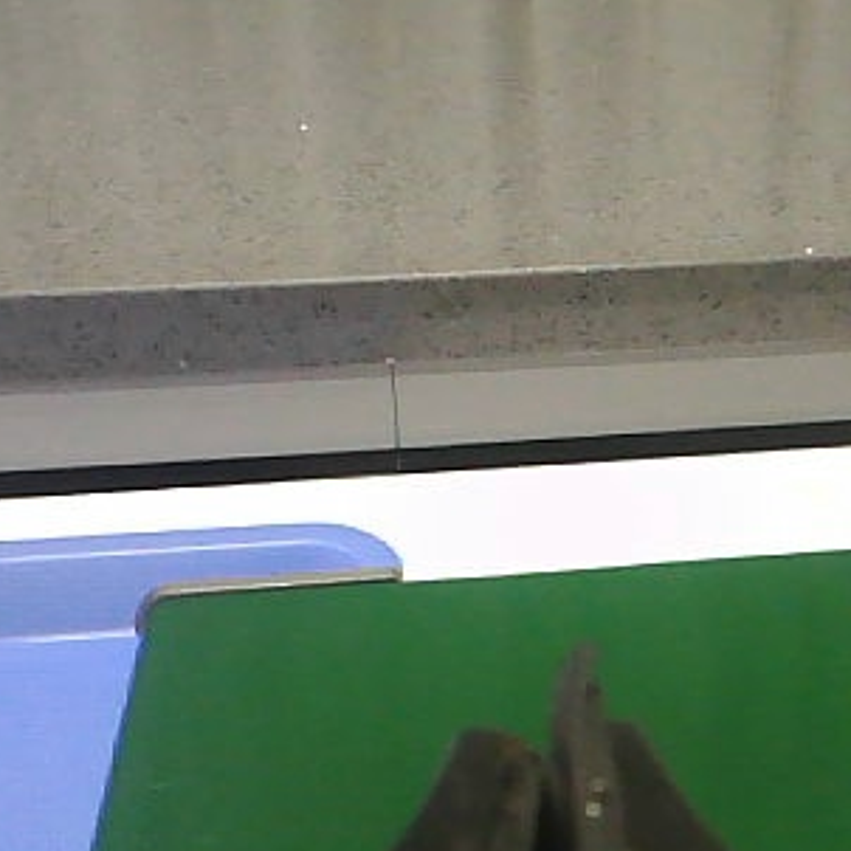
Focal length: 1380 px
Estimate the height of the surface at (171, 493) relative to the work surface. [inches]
0.0 inches.
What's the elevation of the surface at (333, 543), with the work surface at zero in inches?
1.2 inches.
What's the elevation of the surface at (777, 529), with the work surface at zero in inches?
0.0 inches.
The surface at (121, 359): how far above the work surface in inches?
2.4 inches.
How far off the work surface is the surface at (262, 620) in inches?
2.7 inches.
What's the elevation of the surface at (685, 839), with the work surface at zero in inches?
10.1 inches.
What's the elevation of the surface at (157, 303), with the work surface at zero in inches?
3.4 inches.
